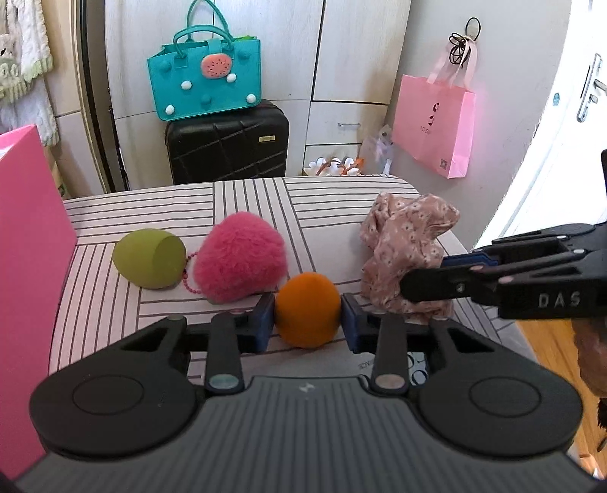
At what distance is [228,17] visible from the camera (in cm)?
64.6

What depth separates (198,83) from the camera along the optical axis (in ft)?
2.029

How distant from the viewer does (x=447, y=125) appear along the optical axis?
675 mm

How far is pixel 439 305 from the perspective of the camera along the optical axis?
0.511ft

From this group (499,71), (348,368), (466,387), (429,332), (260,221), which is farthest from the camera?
(499,71)

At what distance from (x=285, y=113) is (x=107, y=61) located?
655 millimetres

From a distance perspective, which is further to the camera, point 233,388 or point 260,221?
point 260,221

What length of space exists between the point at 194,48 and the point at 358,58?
1.927ft

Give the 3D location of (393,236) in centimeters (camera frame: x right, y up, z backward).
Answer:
(5.0, -0.1, -15.5)

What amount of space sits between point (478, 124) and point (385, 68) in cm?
46.8

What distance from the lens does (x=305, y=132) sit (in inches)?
40.56

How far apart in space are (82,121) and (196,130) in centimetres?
58.6

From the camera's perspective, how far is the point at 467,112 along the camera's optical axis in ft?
2.000

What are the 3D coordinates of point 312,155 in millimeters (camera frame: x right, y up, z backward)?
(28, 317, -1114)

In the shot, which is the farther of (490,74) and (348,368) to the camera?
(490,74)

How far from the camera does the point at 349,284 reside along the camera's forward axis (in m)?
0.199

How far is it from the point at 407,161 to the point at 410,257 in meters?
0.927

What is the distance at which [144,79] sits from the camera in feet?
2.237

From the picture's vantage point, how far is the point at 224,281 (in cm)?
16.1

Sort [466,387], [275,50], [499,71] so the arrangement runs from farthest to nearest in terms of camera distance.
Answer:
[275,50] > [499,71] > [466,387]

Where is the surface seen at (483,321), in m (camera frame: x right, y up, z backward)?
(0.139, -0.068, -0.184)

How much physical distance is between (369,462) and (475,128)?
837 millimetres

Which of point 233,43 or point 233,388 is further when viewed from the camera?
point 233,43
